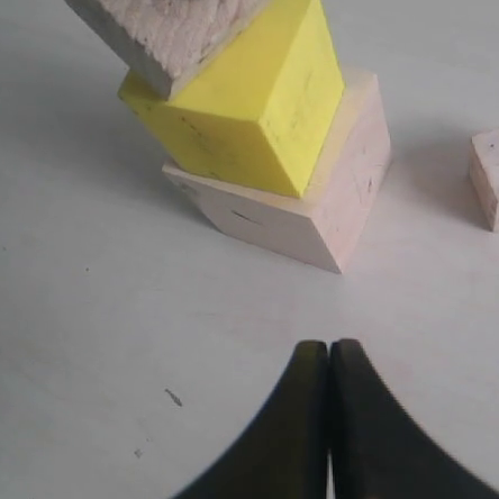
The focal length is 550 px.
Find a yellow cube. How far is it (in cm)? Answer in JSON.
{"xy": [250, 123], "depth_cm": 18.9}
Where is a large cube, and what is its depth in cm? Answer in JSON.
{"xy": [315, 229], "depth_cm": 25.1}
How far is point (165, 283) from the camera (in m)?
0.330
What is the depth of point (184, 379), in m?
0.304
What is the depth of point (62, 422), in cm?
31.1
